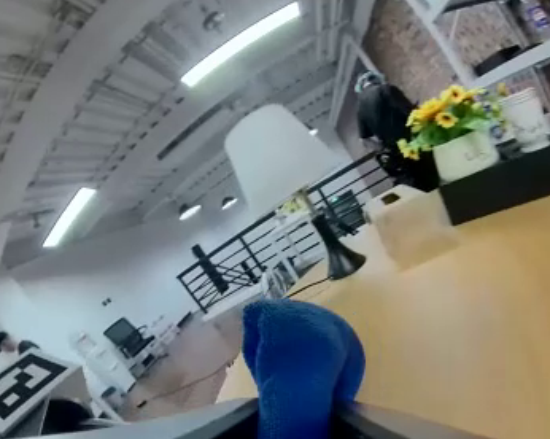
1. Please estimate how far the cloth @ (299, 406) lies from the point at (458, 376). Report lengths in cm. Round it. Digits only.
17
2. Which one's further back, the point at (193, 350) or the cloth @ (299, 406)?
point at (193, 350)
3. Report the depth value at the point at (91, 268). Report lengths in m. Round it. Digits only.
3.68
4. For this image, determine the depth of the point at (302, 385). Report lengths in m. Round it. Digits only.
0.08
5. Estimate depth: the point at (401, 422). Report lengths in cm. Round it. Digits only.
6
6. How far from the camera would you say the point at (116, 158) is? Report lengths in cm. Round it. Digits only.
332
